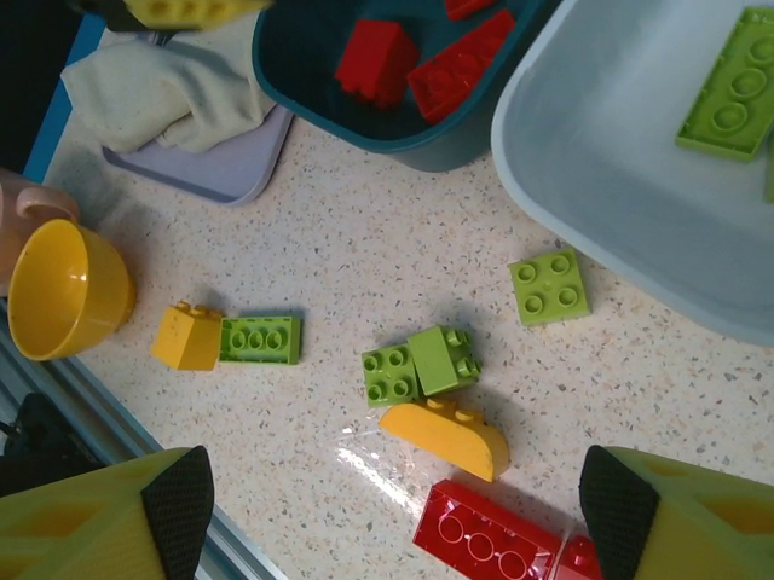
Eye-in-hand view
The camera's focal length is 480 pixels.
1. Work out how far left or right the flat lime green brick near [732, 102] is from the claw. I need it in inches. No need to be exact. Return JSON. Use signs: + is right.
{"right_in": 6}
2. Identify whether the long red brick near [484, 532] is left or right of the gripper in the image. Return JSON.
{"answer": "right"}
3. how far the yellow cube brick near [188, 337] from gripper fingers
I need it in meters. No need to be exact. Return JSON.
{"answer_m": 0.27}
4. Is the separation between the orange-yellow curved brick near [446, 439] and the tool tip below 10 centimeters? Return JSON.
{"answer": false}
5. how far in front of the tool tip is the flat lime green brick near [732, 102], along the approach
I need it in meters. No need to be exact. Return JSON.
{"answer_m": 0.16}
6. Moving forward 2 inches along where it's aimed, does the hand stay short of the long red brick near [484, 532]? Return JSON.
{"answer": true}
